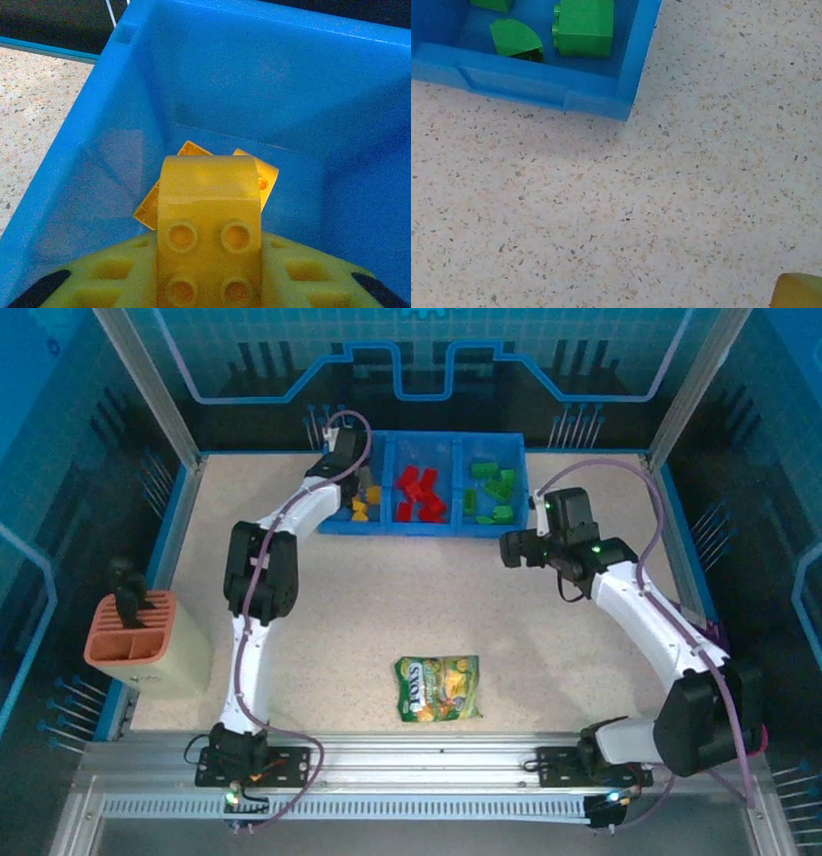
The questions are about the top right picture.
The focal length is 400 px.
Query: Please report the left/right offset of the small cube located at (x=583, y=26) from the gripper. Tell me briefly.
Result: Something like 0.7 centimeters right.
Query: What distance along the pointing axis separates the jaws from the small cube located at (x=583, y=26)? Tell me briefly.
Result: Roughly 21.4 centimeters ahead of the tips.
